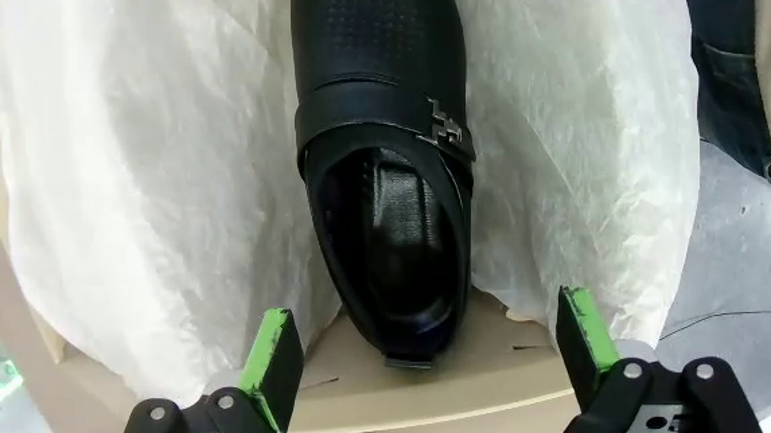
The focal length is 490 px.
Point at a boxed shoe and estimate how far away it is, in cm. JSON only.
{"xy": [381, 123], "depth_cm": 20.4}
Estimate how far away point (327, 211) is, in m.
0.209
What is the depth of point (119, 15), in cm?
17.0
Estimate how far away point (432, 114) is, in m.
0.219
